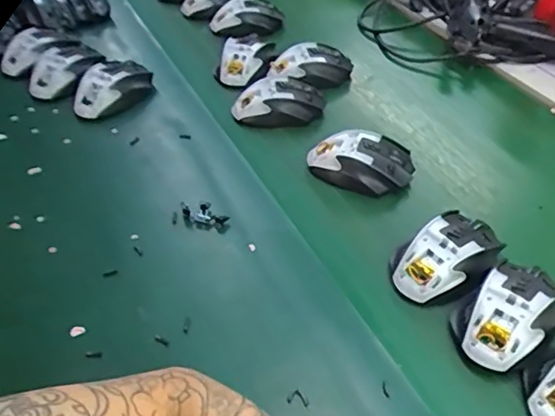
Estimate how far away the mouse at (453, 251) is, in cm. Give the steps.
Opposite edges: (399, 294), (485, 222)
Actual size ~ 10.4 cm
Apparent size = sqrt((485 - 399)**2 + (294 - 222)**2) = 112 px
Focal length ~ 550 px
Depth = focal length * actual size / apparent size = 550 * 10.4 / 112 = 51.1 cm
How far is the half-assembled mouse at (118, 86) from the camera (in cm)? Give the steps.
Opposite edges: (72, 105), (153, 74)
Actual size ~ 11.3 cm
Apparent size = sqrt((153 - 72)**2 + (105 - 74)**2) = 87 px
Depth = focal length * actual size / apparent size = 550 * 11.3 / 87 = 71.4 cm
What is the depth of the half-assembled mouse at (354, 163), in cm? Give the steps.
Opposite edges: (309, 150), (411, 180)
Actual size ~ 12.0 cm
Apparent size = sqrt((411 - 309)**2 + (180 - 150)**2) = 106 px
Depth = focal length * actual size / apparent size = 550 * 12.0 / 106 = 62.3 cm
